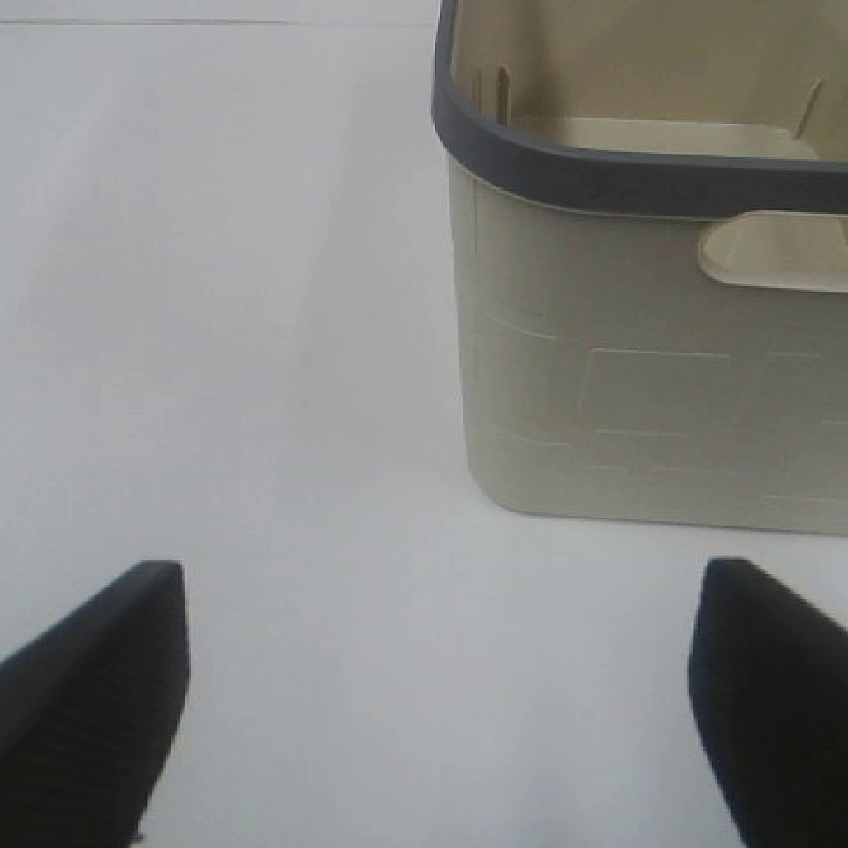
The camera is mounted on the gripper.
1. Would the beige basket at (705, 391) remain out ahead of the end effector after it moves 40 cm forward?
no
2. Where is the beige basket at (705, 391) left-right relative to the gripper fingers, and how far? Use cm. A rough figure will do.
For the beige basket at (705, 391): 10 cm right.
